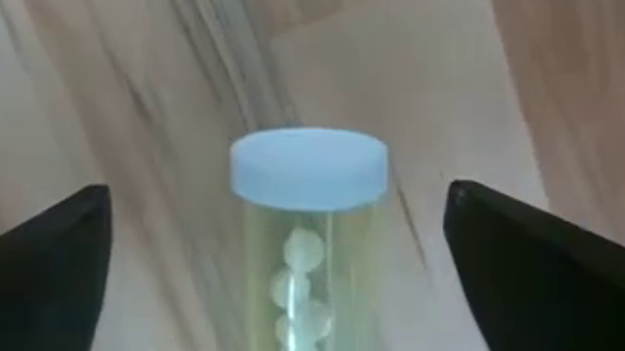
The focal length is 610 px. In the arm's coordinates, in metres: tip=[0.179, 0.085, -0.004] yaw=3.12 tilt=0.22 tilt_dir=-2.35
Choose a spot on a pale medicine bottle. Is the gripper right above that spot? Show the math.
Pale medicine bottle: at (310, 297)
Going straight down, the gripper lands at: (275, 204)
Error right in the picture ≈ 0.009 m
Error up in the picture ≈ -0.023 m
Picture right, in the arm's axes = (cos(yaw), sin(yaw)) = (cos(3.12), sin(3.12)) = (-1.000, 0.022)
Picture up, in the arm's axes = (-sin(yaw), cos(yaw)) = (-0.022, -1.000)
Move = error right * picture right + error up * picture up = 0.009 * (-1.000, 0.022) + (-0.023) * (-0.022, -1.000) = (-0.008, 0.023) m
Target = tip + move = (0.179, 0.085) + (-0.008, 0.023) = (0.171, 0.108) m
Distance to move = sqrt((-0.008)^2 + 0.023^2) = 0.024 m
Lined up (within 0.02 m)? 0.024 >= 0.02, so no
